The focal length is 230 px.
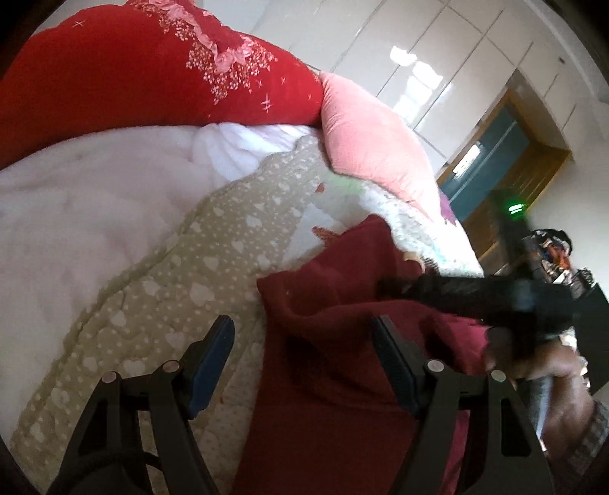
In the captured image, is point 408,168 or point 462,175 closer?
point 408,168

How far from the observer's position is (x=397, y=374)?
0.078 metres

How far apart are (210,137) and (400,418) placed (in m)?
0.347

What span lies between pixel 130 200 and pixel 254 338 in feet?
0.490

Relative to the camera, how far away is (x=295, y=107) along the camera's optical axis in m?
0.447

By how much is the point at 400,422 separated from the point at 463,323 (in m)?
0.224

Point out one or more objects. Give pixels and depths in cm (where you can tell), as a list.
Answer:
- white blanket [88,198]
- pink pillow [373,145]: 42.2 cm
- big red embroidered cushion [152,72]
- dark red garment [335,366]: 13.2 cm
- cloud-print quilt [152,289]: 12.4 cm

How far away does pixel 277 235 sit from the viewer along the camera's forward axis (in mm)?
224

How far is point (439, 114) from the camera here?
1475 millimetres

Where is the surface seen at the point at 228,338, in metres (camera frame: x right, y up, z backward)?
(-0.035, -0.039, -0.101)

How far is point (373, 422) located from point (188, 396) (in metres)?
0.121

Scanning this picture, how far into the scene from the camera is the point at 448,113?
1.440 meters

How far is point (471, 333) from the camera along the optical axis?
26.3 centimetres

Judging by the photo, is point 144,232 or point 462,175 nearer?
point 144,232

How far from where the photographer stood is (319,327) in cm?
13.3

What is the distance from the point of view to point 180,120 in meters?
0.244

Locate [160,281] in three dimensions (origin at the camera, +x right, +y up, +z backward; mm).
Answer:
(-93, -17, -131)

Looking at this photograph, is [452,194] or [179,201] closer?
[179,201]
